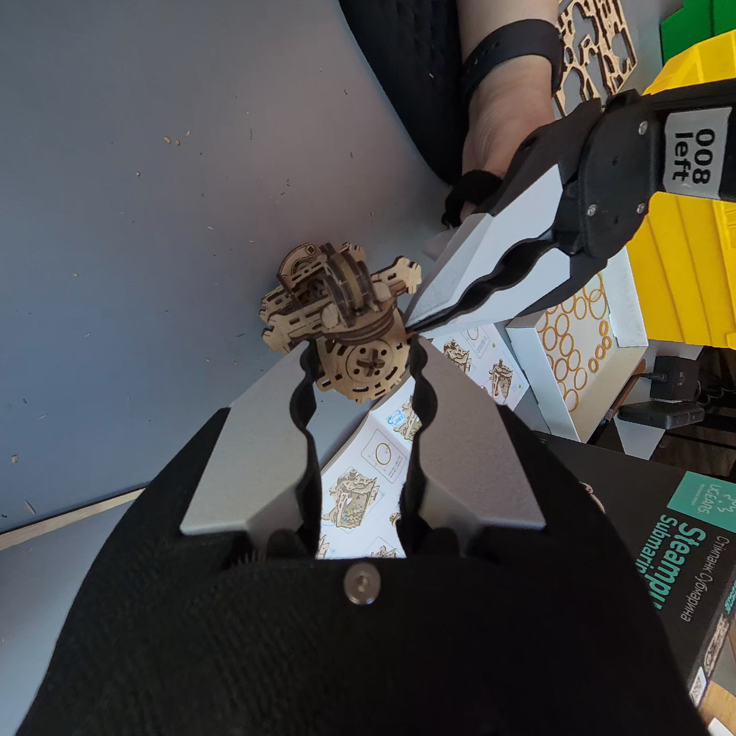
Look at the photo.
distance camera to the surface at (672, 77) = 33.5 centimetres
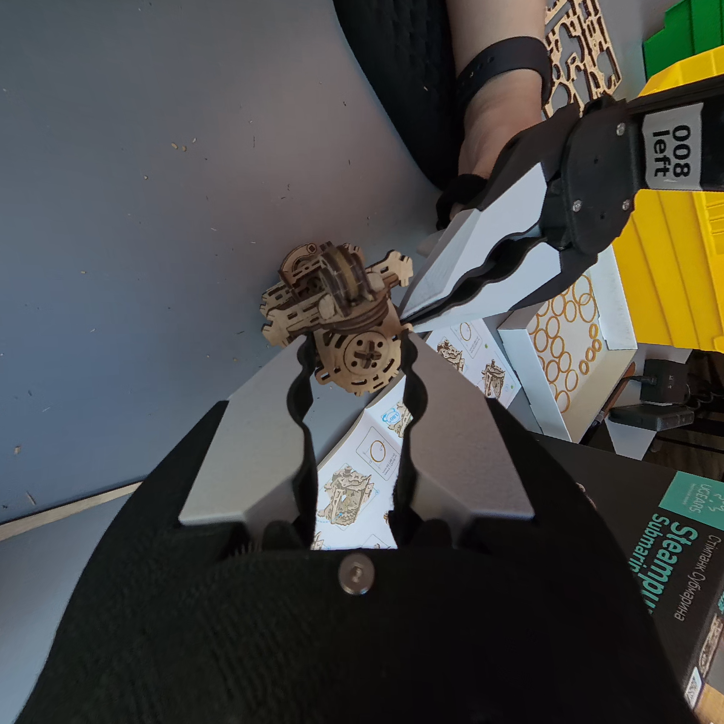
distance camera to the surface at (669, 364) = 48.5 centimetres
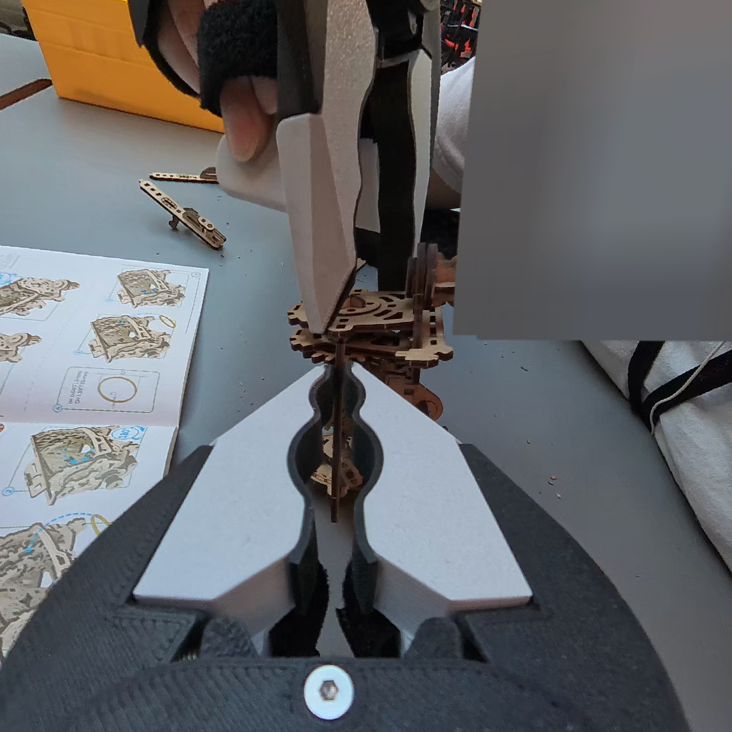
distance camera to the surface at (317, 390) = 11.7 centimetres
